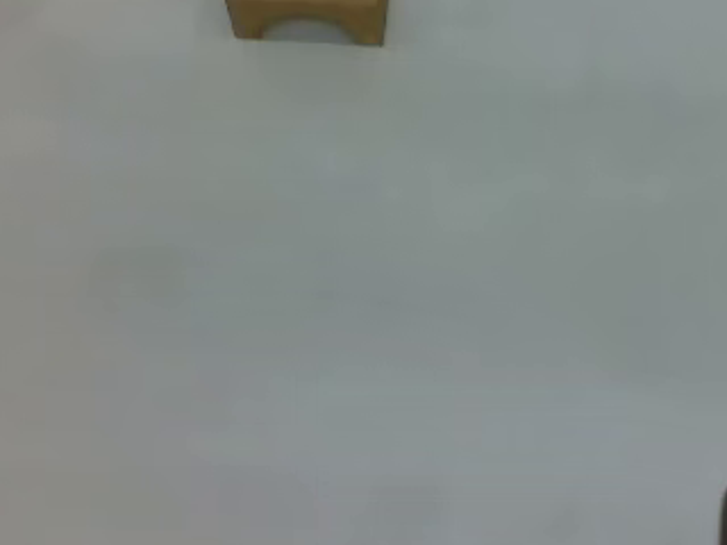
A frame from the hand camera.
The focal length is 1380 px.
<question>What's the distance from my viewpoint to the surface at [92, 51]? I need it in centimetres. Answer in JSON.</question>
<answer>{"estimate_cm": 56.8}</answer>
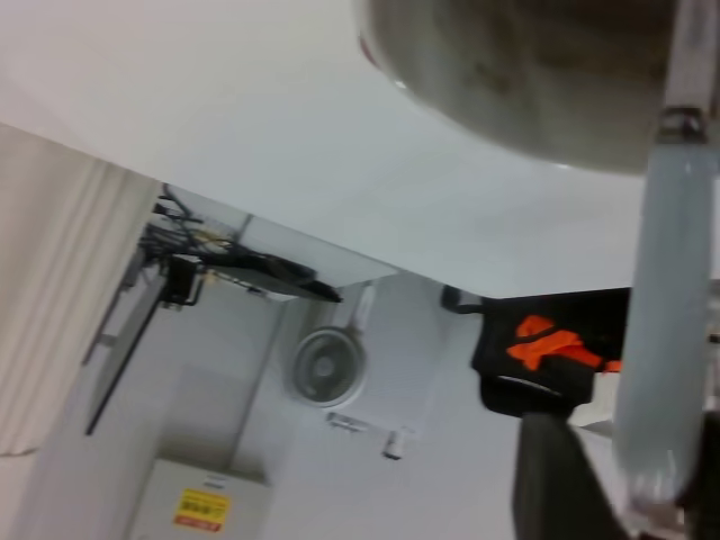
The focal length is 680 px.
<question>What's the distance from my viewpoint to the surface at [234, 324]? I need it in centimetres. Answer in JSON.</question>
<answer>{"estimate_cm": 284.3}</answer>
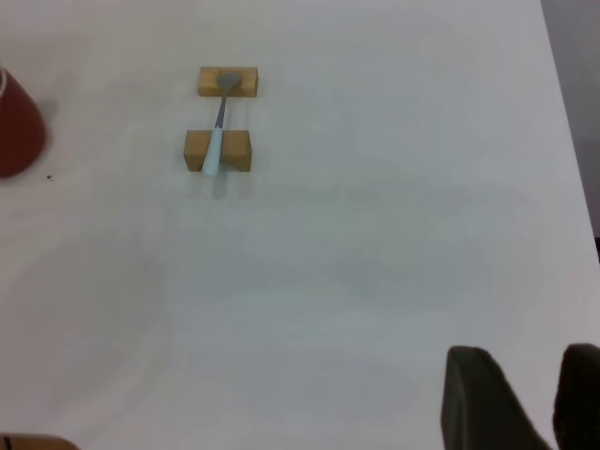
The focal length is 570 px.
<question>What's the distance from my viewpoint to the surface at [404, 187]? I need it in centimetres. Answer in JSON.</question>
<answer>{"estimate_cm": 55.5}</answer>
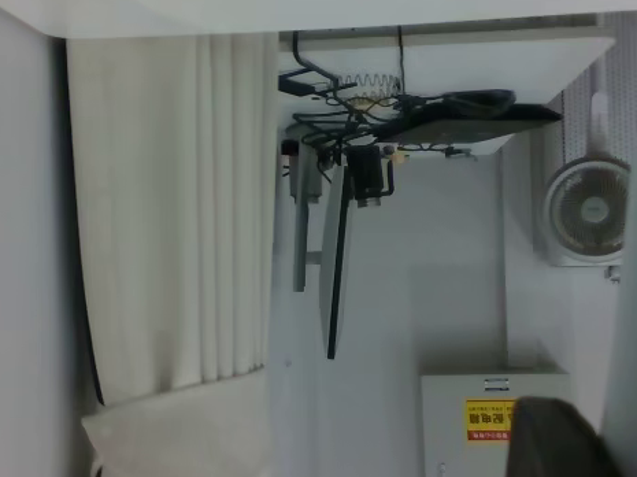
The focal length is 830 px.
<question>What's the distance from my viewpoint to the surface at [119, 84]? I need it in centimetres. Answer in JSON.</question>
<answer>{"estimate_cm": 74.3}</answer>
